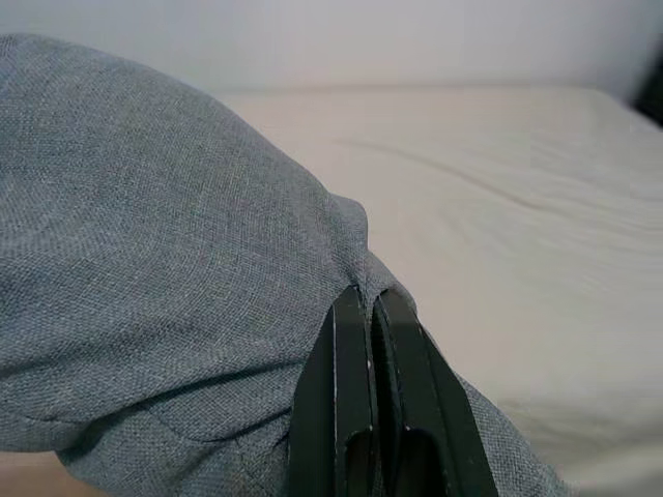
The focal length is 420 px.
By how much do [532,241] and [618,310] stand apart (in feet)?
0.492

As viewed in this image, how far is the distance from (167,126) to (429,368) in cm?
9.7

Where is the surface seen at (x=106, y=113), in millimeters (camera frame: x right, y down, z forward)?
(-62, -36, 115)

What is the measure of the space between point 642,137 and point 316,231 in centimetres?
106.0

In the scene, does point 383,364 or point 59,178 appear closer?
point 383,364

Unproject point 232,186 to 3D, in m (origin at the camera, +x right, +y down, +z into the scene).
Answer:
(-0.027, -0.016, 0.117)

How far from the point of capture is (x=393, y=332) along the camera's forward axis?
3.38 inches

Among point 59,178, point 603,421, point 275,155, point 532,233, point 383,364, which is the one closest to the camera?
point 383,364

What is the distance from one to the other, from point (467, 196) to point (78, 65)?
2.266 feet

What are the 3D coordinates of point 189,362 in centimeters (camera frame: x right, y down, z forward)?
(-3.1, 2.6, 9.1)

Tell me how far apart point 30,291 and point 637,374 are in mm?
609

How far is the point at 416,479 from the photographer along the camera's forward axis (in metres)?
0.069

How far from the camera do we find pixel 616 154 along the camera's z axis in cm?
86.0

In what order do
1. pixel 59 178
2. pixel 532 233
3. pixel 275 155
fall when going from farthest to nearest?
1. pixel 532 233
2. pixel 275 155
3. pixel 59 178

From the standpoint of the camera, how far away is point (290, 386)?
9.6 cm

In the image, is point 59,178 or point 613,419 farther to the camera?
point 613,419

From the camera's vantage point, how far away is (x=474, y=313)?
54.0cm

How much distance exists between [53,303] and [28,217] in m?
0.024

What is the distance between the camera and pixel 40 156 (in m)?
0.106

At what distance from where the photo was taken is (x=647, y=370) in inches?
19.66

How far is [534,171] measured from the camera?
32.00 inches

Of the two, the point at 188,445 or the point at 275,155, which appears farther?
the point at 275,155

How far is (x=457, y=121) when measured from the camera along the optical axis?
36.31 inches
